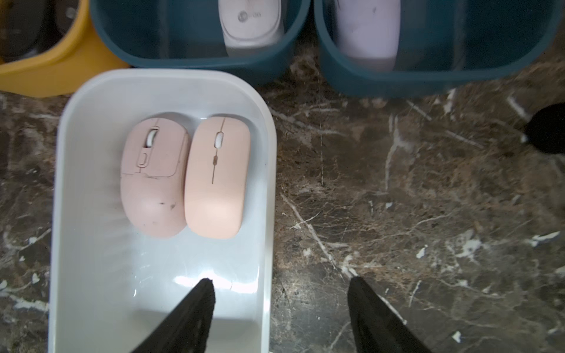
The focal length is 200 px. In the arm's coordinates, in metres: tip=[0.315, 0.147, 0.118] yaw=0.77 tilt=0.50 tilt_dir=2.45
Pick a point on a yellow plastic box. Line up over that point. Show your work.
Yellow plastic box: pixel (51, 74)
Where the gripper would land: (288, 232)
Offset right in the picture ≈ -0.201 m
Offset up in the picture ≈ 0.131 m
Picture right, in the arm's axes = (cos(yaw), sin(yaw)) = (cos(0.77), sin(0.77)) = (0.718, 0.696)
Picture up, in the arm's axes = (-sin(yaw), cos(yaw)) = (-0.696, 0.718)
Move = offset right × picture right + offset up × picture up = -0.201 × (0.718, 0.696) + 0.131 × (-0.696, 0.718) = (-0.235, -0.046) m
Goal = tip + move = (0.315, 0.147) + (-0.235, -0.046) = (0.080, 0.101) m
Length of the move = √((-0.235)² + (-0.046)²) = 0.239 m
Lined up before the move (within 0.02 m)? 0.239 ≥ 0.02, so no
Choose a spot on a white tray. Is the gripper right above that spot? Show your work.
White tray: pixel (122, 275)
Where the gripper would land: (288, 232)
Offset right in the picture ≈ -0.165 m
Offset up in the picture ≈ -0.041 m
Picture right, in the arm's axes = (cos(yaw), sin(yaw)) = (cos(0.77), sin(0.77)) = (0.718, 0.696)
Picture up, in the arm's axes = (-sin(yaw), cos(yaw)) = (-0.696, 0.718)
Move = offset right × picture right + offset up × picture up = -0.165 × (0.718, 0.696) + (-0.041) × (-0.696, 0.718) = (-0.090, -0.144) m
Goal = tip + move = (0.315, 0.147) + (-0.090, -0.144) = (0.225, 0.003) m
Length of the move = √((-0.090)² + (-0.144)²) = 0.170 m
Lined up (within 0.02 m)? 0.170 ≥ 0.02, so no
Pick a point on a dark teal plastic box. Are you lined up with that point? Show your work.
Dark teal plastic box: pixel (465, 41)
Where the gripper would land: (288, 232)
Offset right in the picture ≈ 0.168 m
Offset up in the picture ≈ 0.176 m
Picture right, in the arm's axes = (cos(yaw), sin(yaw)) = (cos(0.77), sin(0.77)) = (0.718, 0.696)
Picture up, in the arm's axes = (-sin(yaw), cos(yaw)) = (-0.696, 0.718)
Move = offset right × picture right + offset up × picture up = 0.168 × (0.718, 0.696) + 0.176 × (-0.696, 0.718) = (-0.002, 0.243) m
Goal = tip + move = (0.315, 0.147) + (-0.002, 0.243) = (0.313, 0.390) m
Length of the move = √((-0.002)² + 0.243²) = 0.243 m
Lined up (within 0.02 m)? 0.243 ≥ 0.02, so no
